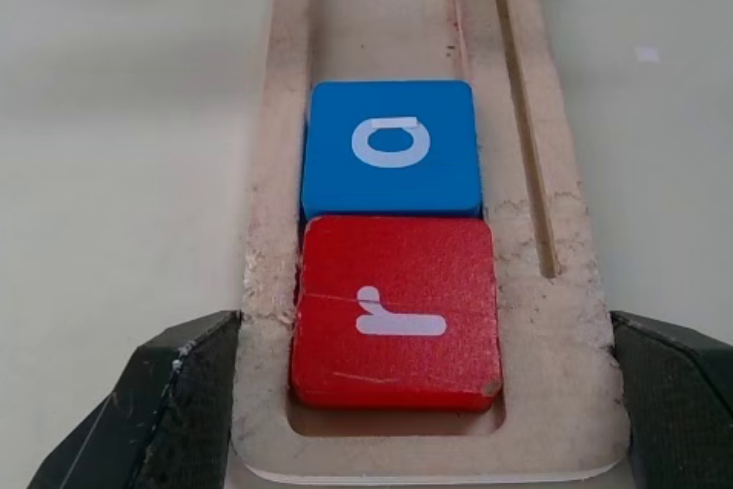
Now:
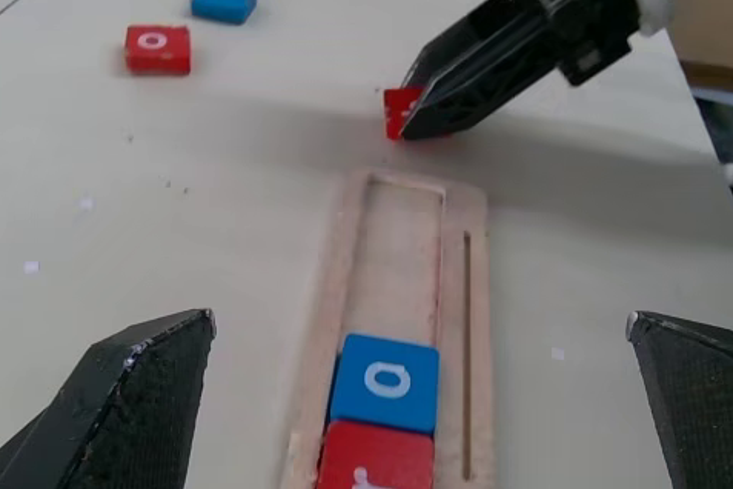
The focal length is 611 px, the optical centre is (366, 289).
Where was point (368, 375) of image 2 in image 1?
[357, 140]
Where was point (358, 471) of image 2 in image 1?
[364, 294]
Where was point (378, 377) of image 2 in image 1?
[375, 140]
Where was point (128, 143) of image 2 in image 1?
out of view
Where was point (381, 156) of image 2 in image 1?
out of view
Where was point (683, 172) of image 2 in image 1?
out of view
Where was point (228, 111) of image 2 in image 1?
out of view
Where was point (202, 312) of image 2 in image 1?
on the gripper
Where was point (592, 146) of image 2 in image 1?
out of view
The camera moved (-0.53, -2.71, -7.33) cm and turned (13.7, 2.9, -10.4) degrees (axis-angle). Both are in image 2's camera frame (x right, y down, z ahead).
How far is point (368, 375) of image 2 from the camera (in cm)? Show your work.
In image 1: (357, 140)
Lens distortion: small
Without the rotation = (357, 140) rotated by (-13.7, -2.9, 10.4) degrees = (340, 286)
Disparity in y = 286 − 375 = -89 px
Pixels from centre = 286 − 289 = -3 px
Depth = (focal length × move down − pixels from centre × move ahead) ÷ disparity = (611 × (-2.71) − (-3) × (-7.33)) ÷ (-89) = (-1655.81 − 21.99) ÷ (-89) = -1677.8 ÷ (-89) = 18.9 cm
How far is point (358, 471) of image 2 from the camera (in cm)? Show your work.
In image 1: (364, 294)
Lens distortion: small
Without the rotation = (364, 294) rotated by (-13.7, -2.9, 10.4) degrees = (318, 439)
Disparity in x = 318 − 358 = -40 px
Pixels from centre = 318 − 366 = -48 px
Depth = (focal length × move right − pixels from centre × move ahead) ÷ disparity = (611 × (-0.53) − (-48) × (-7.33)) ÷ (-40) = (-323.83 − 351.84) ÷ (-40) = -675.67 ÷ (-40) = 16.9 cm
